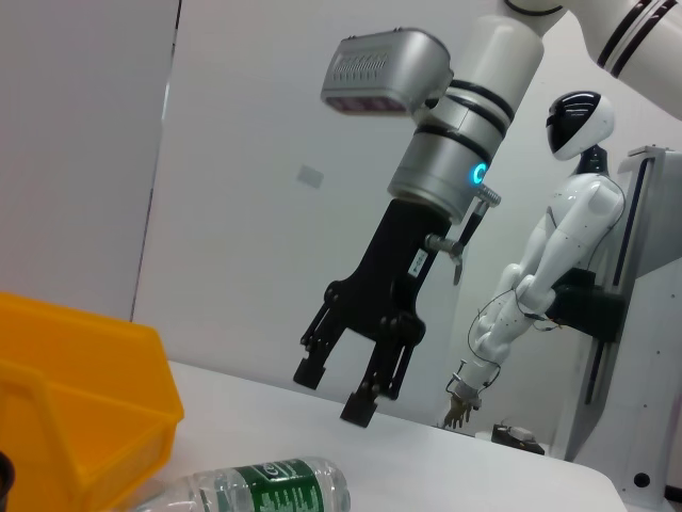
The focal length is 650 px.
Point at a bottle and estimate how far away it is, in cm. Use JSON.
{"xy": [309, 484], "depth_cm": 44.3}
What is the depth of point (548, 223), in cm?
205.3
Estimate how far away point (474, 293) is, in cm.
249.2
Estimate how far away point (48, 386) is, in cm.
37.2
